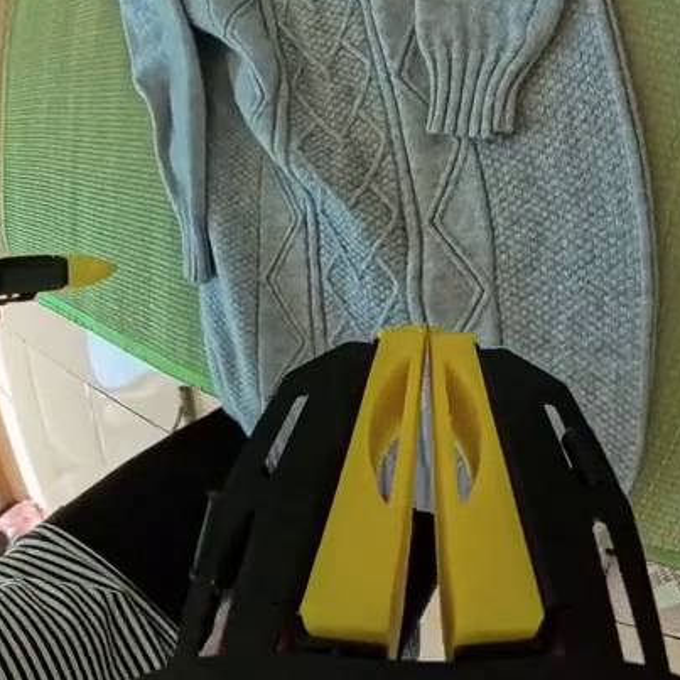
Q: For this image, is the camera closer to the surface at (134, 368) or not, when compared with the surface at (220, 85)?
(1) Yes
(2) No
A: 2
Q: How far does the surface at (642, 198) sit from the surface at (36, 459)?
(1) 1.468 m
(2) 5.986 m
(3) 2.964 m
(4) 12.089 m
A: 3
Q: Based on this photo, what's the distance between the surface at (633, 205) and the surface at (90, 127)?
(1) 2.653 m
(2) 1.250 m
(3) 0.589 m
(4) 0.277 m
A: 3
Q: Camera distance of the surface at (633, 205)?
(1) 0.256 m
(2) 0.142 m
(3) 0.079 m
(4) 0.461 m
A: 1
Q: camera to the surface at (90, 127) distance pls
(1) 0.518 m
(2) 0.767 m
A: 1
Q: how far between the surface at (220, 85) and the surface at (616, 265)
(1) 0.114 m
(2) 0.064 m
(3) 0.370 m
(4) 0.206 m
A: 3
